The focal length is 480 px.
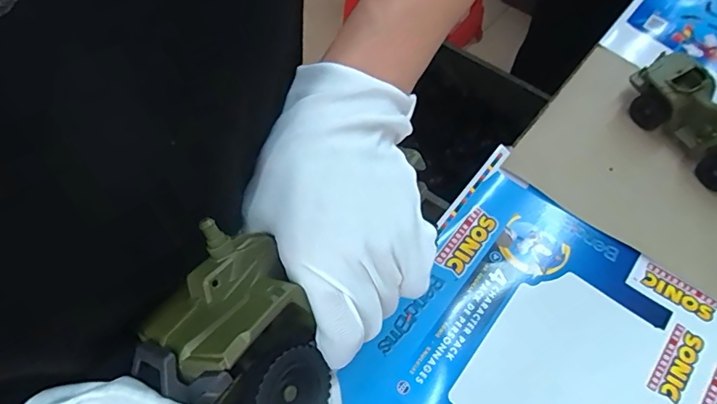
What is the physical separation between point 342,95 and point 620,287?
0.421m

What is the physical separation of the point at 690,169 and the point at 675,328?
0.218 metres

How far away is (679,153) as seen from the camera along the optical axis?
0.582 meters

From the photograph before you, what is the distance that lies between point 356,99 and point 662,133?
1.769ft

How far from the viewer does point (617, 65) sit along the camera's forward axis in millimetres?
654

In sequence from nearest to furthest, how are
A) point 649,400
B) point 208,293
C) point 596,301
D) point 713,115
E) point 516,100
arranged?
1. point 208,293
2. point 649,400
3. point 596,301
4. point 713,115
5. point 516,100

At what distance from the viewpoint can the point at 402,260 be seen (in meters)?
0.233

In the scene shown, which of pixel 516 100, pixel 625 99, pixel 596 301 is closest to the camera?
pixel 596 301

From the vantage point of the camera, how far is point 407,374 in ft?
1.495

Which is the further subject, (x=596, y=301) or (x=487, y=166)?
(x=487, y=166)

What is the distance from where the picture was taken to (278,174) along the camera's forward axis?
0.231 m

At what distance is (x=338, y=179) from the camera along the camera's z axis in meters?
0.220

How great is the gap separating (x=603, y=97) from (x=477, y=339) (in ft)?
1.291

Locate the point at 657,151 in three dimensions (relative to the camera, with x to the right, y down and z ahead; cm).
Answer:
(38.7, -6.5, 59.3)

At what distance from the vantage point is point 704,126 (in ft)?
1.818

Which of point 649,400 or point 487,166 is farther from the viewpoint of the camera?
point 487,166

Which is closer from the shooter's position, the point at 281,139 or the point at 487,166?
the point at 281,139

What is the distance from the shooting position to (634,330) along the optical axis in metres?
0.473

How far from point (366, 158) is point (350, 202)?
0.024 meters

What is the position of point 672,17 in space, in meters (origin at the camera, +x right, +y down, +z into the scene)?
(0.479, -0.282, 0.706)

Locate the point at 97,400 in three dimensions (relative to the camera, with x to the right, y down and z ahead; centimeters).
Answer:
(-10.7, 8.2, 20.2)

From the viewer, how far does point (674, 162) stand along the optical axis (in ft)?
1.908

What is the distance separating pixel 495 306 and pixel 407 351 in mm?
104
